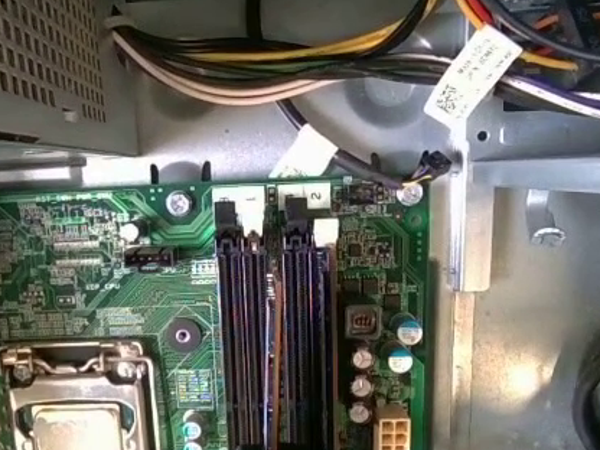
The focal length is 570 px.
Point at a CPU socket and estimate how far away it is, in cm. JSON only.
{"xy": [80, 395], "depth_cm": 19.1}
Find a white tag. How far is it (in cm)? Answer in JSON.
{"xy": [491, 52], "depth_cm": 14.1}
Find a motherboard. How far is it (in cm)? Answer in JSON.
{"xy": [0, 369], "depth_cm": 19.1}
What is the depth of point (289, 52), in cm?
17.2
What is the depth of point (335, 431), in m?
0.184
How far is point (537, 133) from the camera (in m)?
0.176
